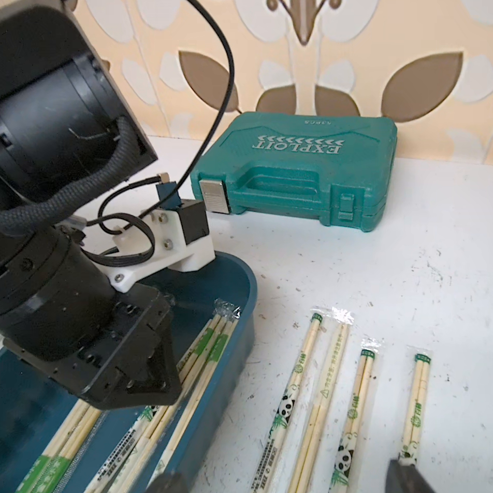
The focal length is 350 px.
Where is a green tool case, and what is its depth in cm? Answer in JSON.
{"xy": [293, 165], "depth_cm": 42.8}
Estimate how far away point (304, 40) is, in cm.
50.4
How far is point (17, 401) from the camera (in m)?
0.269
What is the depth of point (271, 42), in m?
0.520
